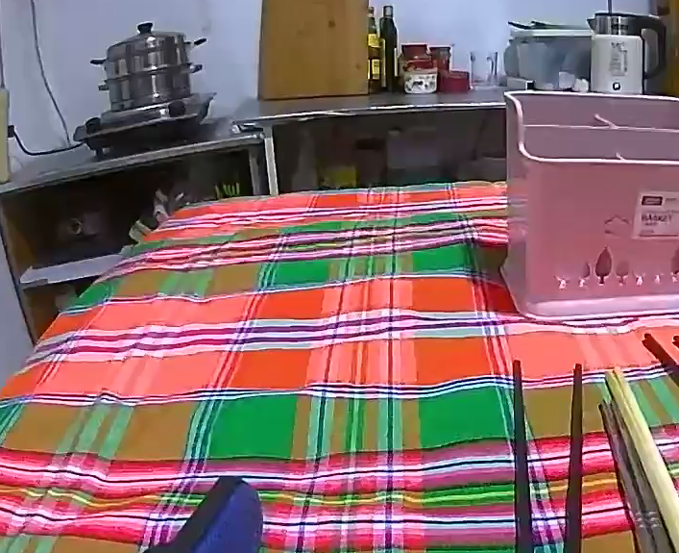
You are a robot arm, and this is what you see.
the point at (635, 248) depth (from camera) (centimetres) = 35.4
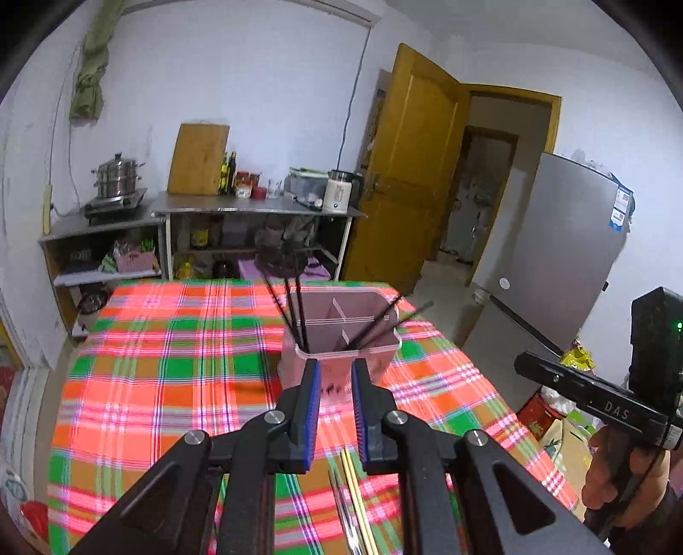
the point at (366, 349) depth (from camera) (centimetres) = 32.5
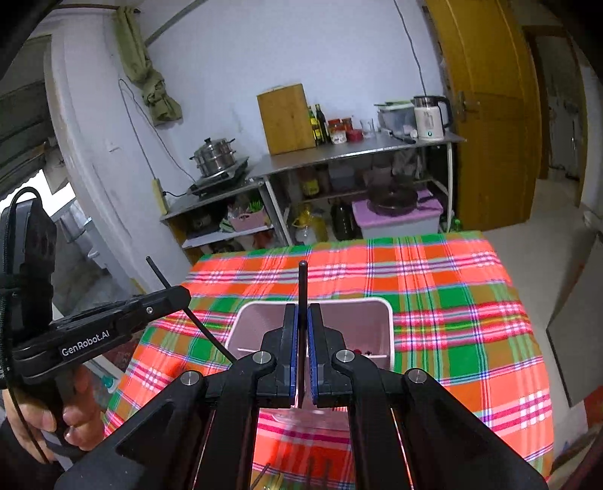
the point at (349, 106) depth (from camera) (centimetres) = 126.1
